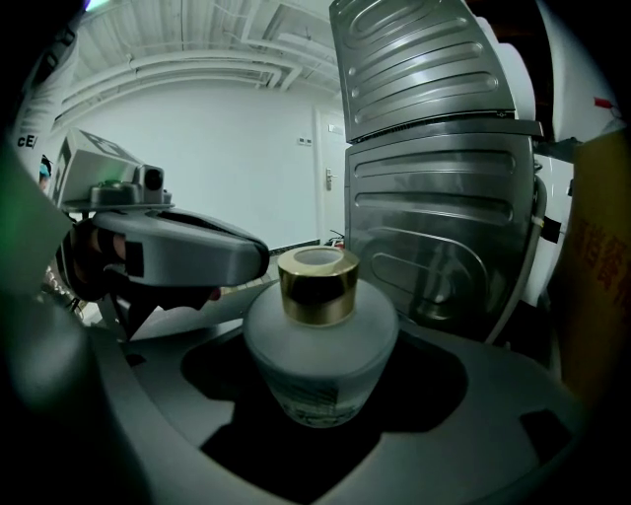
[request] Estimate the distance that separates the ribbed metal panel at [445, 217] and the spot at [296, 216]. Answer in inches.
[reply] 74.4
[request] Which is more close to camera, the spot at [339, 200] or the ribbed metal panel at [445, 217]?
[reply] ribbed metal panel at [445, 217]
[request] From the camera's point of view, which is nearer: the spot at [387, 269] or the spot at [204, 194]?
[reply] spot at [387, 269]
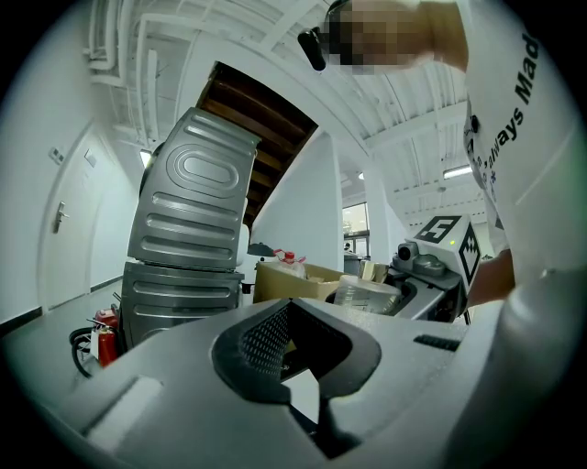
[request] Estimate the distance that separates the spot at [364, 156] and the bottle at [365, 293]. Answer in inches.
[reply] 81.4
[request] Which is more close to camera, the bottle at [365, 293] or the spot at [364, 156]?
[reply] bottle at [365, 293]
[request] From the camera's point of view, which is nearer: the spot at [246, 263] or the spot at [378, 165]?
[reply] spot at [246, 263]
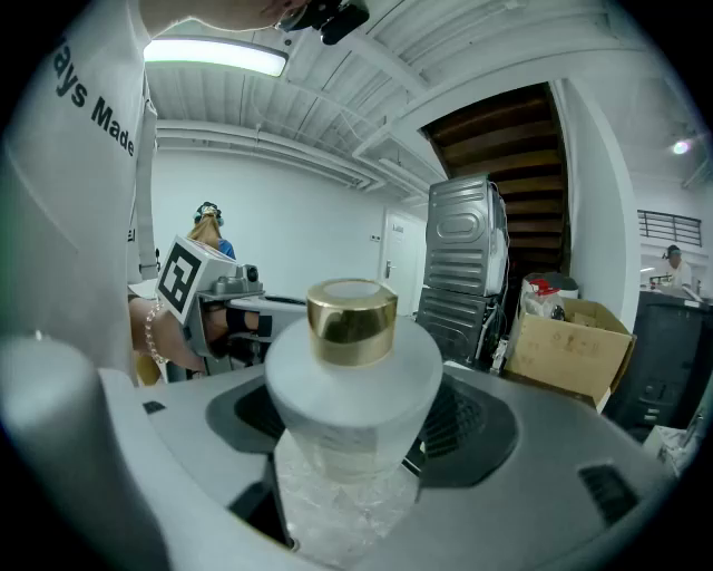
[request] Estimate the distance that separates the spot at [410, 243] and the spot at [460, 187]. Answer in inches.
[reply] 93.3
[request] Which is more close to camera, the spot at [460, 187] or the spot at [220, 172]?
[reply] spot at [460, 187]
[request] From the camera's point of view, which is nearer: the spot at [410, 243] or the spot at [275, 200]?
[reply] spot at [275, 200]
